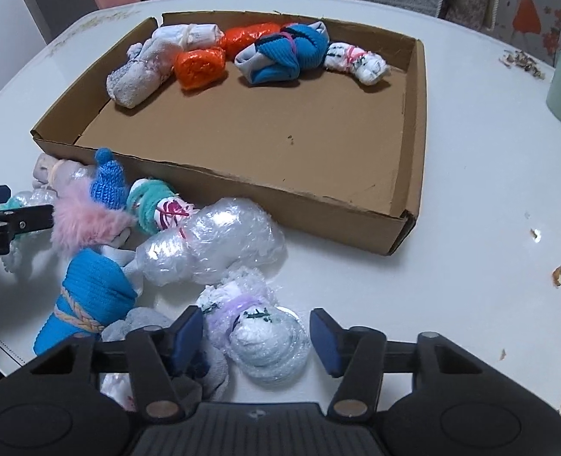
Operator: Is the point at (168, 114) set back farther from the camera than the point at (85, 233)?
Robot: yes
Operator: camera to the point at (1, 273) distance pls
Robot: 0.204 m
Operator: How far is the point at (130, 211) from where the picture was taken?
Robot: 0.189 m
